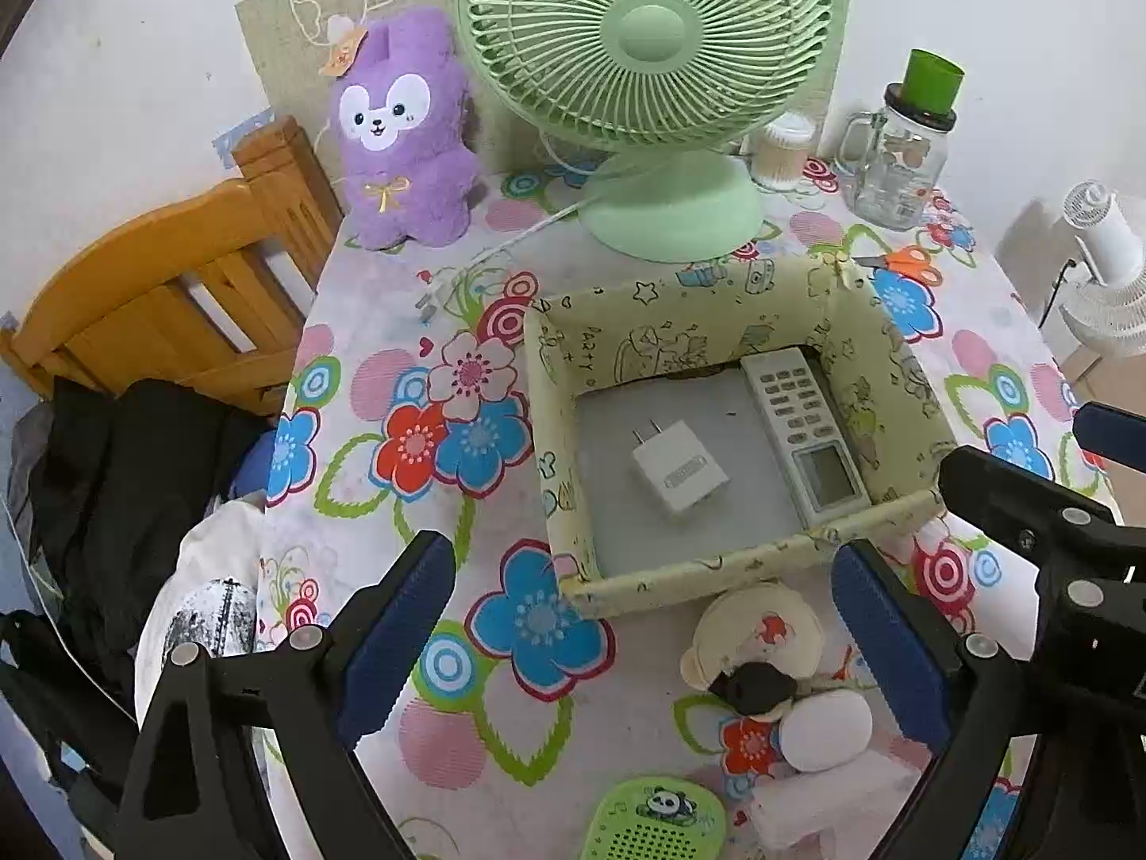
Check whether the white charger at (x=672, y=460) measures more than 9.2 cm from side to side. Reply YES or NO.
NO
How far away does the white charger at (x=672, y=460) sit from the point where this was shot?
That's 26.8 cm.
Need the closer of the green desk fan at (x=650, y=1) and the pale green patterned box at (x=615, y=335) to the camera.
It's the green desk fan.
